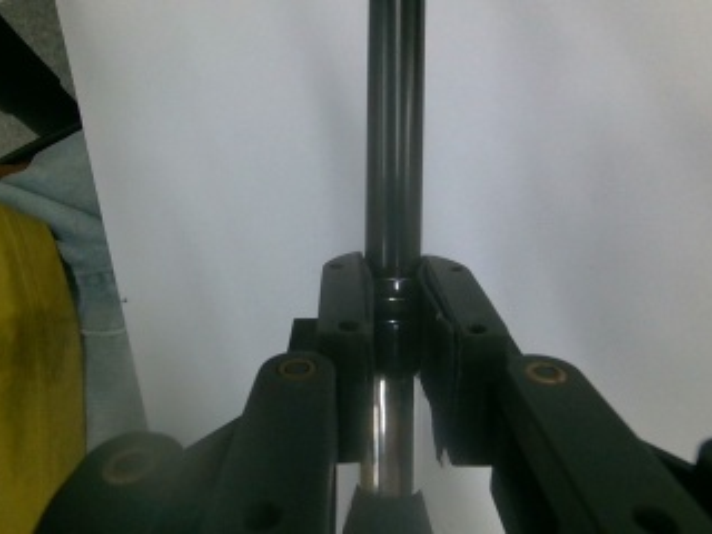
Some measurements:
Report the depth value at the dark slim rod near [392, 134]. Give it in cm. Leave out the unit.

8.5

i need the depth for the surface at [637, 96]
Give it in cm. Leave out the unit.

17.7

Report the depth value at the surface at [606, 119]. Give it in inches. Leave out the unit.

7.0

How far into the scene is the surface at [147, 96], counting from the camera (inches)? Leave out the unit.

8.4

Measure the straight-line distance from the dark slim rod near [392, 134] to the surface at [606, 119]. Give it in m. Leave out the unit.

0.131

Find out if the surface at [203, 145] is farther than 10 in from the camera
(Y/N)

N

